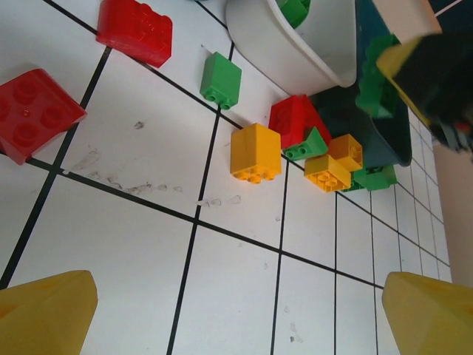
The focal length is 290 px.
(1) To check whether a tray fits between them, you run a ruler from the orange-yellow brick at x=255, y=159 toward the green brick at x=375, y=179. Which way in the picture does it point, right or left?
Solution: Right.
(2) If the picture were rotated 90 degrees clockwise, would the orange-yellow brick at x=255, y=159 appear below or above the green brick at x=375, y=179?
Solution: Above.
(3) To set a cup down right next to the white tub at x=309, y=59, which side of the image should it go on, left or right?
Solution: Right.
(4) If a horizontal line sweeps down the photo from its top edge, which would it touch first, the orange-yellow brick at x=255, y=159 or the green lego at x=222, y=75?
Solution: The green lego.
